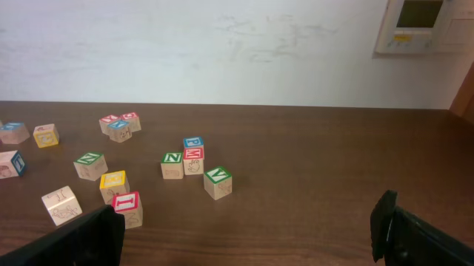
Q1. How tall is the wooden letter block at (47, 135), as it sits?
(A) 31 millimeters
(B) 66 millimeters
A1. (A) 31 millimeters

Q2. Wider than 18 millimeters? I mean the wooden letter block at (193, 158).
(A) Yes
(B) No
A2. (A) Yes

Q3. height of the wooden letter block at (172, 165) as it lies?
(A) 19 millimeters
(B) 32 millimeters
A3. (B) 32 millimeters

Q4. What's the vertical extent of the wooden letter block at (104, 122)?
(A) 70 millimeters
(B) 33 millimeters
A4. (B) 33 millimeters

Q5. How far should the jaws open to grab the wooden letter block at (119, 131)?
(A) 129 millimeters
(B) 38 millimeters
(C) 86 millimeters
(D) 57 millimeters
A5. (B) 38 millimeters

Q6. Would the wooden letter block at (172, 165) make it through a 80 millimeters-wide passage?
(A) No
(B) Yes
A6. (B) Yes

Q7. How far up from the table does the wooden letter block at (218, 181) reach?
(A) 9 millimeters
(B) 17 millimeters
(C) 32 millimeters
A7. (C) 32 millimeters

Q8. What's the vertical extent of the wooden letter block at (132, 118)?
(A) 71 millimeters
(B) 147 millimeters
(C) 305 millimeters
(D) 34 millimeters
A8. (D) 34 millimeters

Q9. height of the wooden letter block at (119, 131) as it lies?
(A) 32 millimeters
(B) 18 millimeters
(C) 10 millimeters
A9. (A) 32 millimeters

